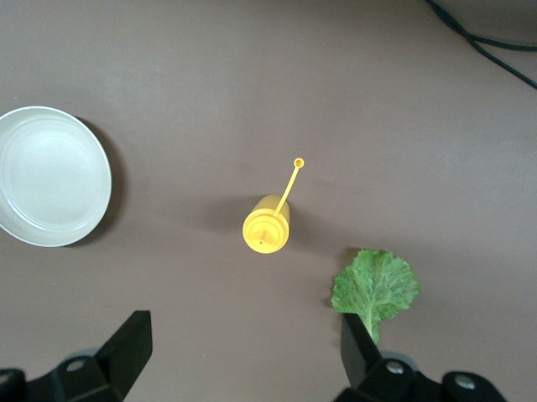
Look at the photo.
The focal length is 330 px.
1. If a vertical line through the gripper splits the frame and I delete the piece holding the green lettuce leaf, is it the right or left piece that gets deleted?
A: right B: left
A: right
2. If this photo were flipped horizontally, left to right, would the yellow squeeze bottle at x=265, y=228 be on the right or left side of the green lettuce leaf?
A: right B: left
A: right
